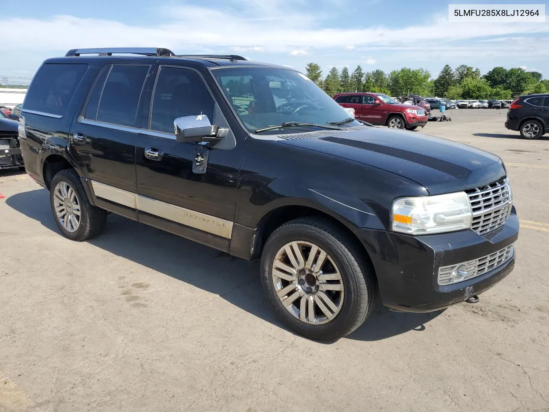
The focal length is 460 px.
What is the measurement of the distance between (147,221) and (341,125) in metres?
2.00

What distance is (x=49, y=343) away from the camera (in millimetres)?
3158

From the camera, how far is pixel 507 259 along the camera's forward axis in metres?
3.25

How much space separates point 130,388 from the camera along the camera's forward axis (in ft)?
8.87

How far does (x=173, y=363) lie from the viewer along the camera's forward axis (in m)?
2.95

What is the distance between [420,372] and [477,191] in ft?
3.98

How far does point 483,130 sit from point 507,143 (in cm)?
712

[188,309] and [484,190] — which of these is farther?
[188,309]

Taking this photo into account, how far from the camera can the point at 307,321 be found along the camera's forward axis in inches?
127

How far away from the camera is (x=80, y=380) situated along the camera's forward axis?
2.77 meters

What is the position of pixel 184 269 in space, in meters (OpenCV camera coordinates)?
(-0.88, 0.62, 4.46)

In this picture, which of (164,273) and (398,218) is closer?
(398,218)

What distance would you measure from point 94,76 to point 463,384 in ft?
14.3

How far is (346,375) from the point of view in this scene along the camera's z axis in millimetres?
2861

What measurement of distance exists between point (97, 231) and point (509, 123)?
55.4 ft

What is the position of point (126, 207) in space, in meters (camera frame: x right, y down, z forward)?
(-1.44, 0.02, 4.41)

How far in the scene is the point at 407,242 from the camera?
271 centimetres

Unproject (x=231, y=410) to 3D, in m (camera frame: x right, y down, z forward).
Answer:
(-0.24, 1.14, 2.54)

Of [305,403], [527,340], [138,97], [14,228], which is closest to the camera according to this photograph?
[305,403]

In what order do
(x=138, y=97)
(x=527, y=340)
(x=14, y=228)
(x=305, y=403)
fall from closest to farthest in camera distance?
(x=305, y=403) → (x=527, y=340) → (x=138, y=97) → (x=14, y=228)

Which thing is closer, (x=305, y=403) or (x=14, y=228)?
(x=305, y=403)

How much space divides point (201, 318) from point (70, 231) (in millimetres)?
2495

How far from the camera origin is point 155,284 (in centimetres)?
412
